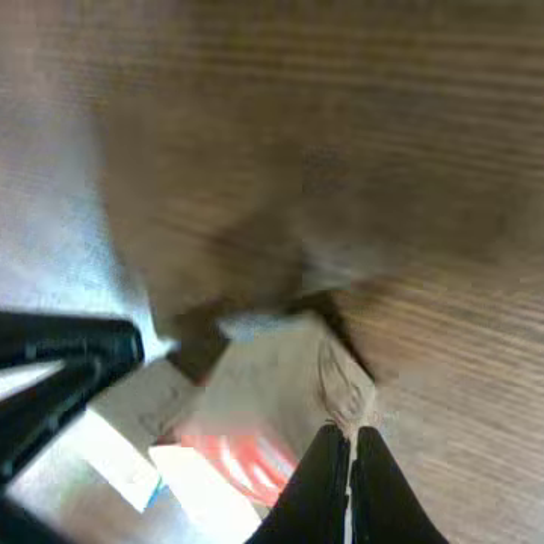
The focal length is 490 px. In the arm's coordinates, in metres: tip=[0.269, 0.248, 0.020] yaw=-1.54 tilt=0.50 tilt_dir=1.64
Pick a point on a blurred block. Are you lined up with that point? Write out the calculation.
Blurred block: pixel (268, 401)
Where the gripper would land: (405, 368)
Error right in the image: about -0.019 m
Error up in the image: about 0.004 m
Image right, in the arm's axes = (cos(yaw), sin(yaw)) = (cos(-1.54), sin(-1.54)) = (0.031, -1.000)
Image up, in the arm's axes = (-sin(yaw), cos(yaw)) = (1.000, 0.031)
Move = error right * image right + error up * image up = -0.019 * (0.031, -1.000) + 0.004 * (1.000, 0.031) = (0.003, 0.019) m
Target = tip + move = (0.269, 0.248) + (0.003, 0.019) = (0.272, 0.267) m
Length of the move = sqrt(0.003^2 + 0.019^2) = 0.019 m
Lined up (within 0.02 m)? 0.019 < 0.02, so yes
